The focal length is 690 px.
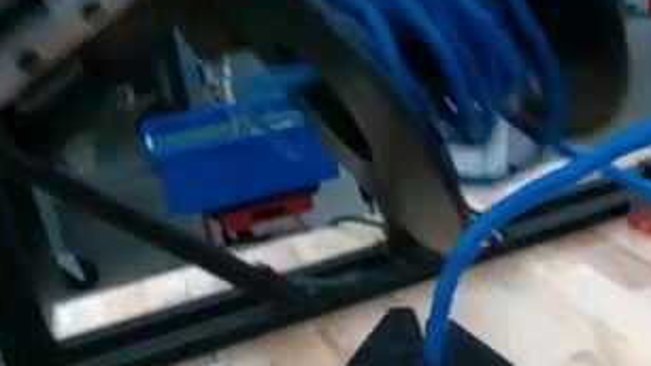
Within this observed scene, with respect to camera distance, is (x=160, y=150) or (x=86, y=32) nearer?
(x=86, y=32)

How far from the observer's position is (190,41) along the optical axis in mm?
183

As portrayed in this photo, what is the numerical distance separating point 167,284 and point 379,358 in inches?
26.50

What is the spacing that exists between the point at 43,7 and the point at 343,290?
491 millimetres

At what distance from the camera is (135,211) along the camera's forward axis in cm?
54.9

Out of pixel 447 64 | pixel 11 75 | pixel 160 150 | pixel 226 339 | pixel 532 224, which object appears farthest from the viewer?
pixel 160 150

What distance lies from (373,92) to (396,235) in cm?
59.0

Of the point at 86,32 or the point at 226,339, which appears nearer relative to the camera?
the point at 86,32

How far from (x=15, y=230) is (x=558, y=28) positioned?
504 mm

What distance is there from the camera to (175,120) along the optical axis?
88.63 inches

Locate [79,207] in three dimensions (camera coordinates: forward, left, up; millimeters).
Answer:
(534, 187, -19)

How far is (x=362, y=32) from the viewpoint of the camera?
0.105 m

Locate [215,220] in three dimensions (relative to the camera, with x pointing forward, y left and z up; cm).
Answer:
(209.2, 32.8, -11.4)

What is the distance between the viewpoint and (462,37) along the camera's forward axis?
101mm

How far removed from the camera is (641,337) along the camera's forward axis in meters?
0.529

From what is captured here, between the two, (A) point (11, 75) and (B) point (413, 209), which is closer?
(B) point (413, 209)

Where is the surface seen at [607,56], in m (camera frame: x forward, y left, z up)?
(0.100, -0.041, 0.019)

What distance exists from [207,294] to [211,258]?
9.1cm

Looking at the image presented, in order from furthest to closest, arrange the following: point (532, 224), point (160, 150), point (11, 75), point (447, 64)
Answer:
point (160, 150) → point (532, 224) → point (11, 75) → point (447, 64)

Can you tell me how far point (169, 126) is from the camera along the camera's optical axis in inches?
86.77

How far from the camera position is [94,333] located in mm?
627

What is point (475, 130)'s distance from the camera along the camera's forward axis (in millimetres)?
103

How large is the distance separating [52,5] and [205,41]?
37mm
